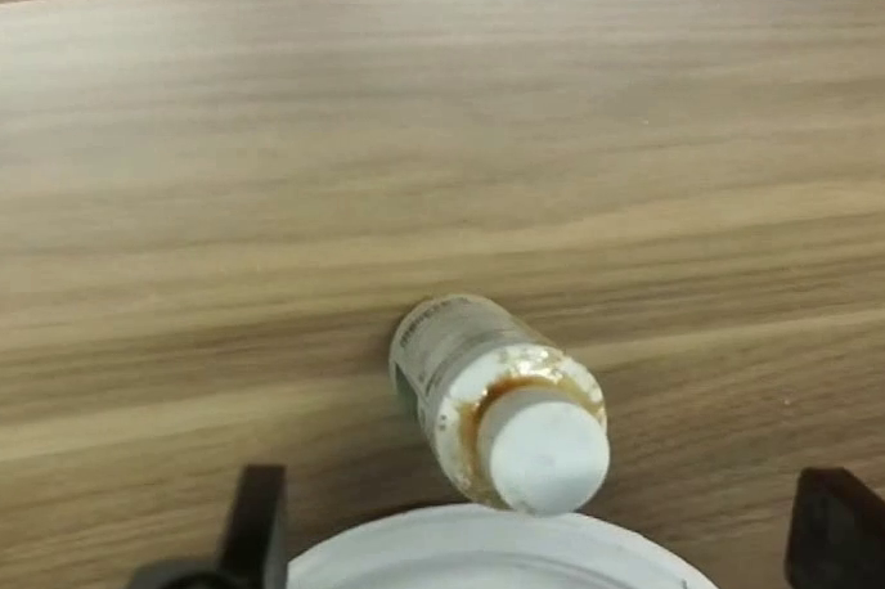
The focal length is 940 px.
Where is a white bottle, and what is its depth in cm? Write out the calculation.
Position in the image: (506, 400)
Endpoints: (447, 476), (546, 341)
Apparent size = √((546 − 447)² + (476 − 341)²) = 167 px
Real size ≈ 3.9 cm
Distance = focal length × real size / apparent size = 940 × 3.9 / 167 = 22.0 cm
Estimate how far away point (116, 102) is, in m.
0.267
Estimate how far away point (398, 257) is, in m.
0.286
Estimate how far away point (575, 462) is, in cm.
20.2
